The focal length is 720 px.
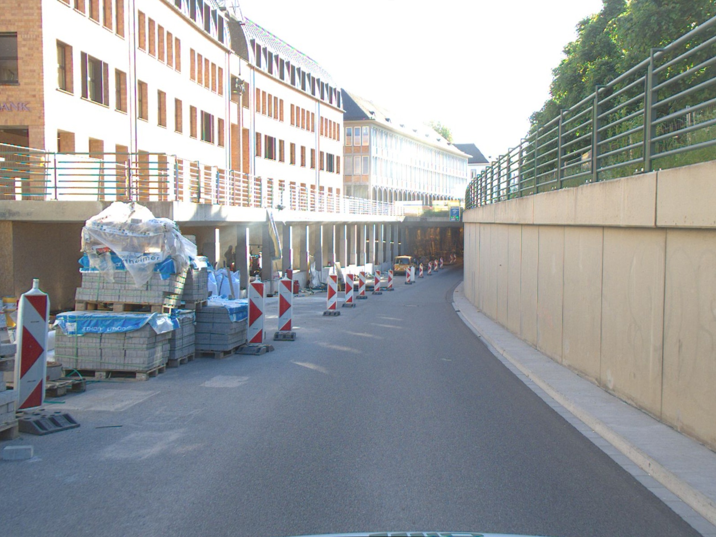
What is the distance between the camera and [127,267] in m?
10.1

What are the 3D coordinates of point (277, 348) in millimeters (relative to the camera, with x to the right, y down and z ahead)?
(-1471, 1404, 13304)

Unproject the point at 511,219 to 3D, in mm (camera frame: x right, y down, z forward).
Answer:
(3332, -1011, 15549)

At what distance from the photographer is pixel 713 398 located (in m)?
5.72

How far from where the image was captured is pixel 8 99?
3154 centimetres

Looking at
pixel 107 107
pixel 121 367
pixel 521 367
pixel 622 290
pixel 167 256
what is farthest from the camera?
pixel 107 107

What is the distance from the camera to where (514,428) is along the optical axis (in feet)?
22.7

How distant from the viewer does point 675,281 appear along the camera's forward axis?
6476mm

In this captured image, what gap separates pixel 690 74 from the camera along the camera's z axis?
6295 millimetres

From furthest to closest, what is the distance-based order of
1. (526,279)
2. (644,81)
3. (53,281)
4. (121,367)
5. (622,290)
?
1. (53,281)
2. (526,279)
3. (121,367)
4. (622,290)
5. (644,81)

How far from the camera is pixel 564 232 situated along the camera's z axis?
1072 cm

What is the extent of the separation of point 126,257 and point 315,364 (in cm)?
320

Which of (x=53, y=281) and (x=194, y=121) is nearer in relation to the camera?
(x=53, y=281)

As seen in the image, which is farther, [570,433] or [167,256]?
[167,256]

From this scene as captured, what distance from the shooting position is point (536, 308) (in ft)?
42.2

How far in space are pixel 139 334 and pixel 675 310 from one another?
6.43 metres

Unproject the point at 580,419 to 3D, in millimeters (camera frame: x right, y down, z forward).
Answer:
(2286, 1474, 7334)

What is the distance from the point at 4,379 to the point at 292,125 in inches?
2745

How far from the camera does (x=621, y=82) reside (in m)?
8.70

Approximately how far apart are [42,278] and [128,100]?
2090cm

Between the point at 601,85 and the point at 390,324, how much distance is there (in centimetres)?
1086

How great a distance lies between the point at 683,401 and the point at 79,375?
7.50m

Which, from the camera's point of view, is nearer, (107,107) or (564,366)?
(564,366)
